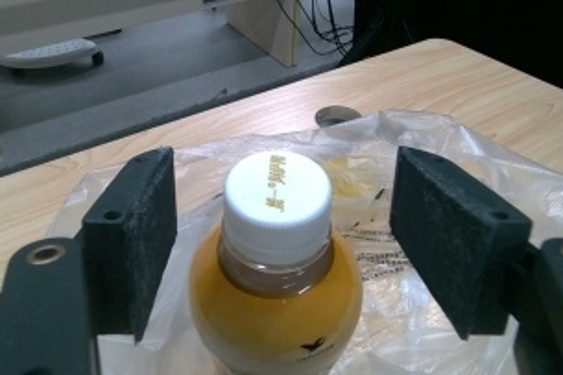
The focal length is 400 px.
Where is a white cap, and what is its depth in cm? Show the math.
Position in the image: (277, 185)
Endpoints: (274, 263), (280, 152)
Apparent size = √((280 − 274)² + (263 − 152)²) = 111 px
Actual size ≈ 3.1 cm
Depth = focal length × actual size ÷ apparent size = 400 × 3.1 ÷ 111 = 11.2 cm
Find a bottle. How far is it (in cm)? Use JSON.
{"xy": [275, 278], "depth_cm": 11.0}
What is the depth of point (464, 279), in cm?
7.4
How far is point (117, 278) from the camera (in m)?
0.070
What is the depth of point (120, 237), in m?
0.068
